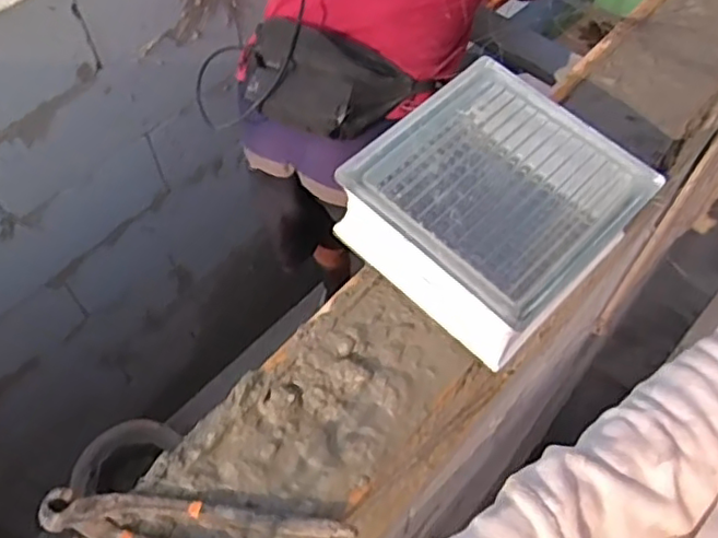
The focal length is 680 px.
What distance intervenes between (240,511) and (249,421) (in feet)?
0.23

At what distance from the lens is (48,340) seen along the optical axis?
1.64m

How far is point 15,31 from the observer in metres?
1.08

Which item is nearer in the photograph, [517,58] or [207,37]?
[207,37]

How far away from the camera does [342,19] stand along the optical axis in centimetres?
101.9

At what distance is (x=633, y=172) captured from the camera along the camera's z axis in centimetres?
55.5

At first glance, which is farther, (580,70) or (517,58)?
(517,58)

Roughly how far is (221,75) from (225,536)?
120.2cm

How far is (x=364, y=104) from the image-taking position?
0.93m

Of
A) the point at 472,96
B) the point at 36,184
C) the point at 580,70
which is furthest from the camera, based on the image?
the point at 36,184

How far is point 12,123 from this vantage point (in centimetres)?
119.0

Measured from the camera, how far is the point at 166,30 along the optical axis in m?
1.33

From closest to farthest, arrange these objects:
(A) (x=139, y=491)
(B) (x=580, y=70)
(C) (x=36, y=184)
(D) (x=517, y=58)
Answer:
(A) (x=139, y=491) < (B) (x=580, y=70) < (C) (x=36, y=184) < (D) (x=517, y=58)

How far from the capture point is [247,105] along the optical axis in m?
1.01

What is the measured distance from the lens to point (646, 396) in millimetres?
401

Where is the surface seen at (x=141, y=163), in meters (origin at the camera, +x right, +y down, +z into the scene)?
(-0.488, -0.237, 1.521)

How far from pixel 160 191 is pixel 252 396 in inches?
47.16

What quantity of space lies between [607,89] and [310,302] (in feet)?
3.73

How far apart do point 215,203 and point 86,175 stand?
1.505 feet

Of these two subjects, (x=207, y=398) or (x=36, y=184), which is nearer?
(x=36, y=184)

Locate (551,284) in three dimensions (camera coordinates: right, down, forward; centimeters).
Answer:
(14.2, 1.2, 50.4)

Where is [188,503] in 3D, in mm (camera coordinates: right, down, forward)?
(-124, 171, 496)

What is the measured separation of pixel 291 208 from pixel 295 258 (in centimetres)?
15.4
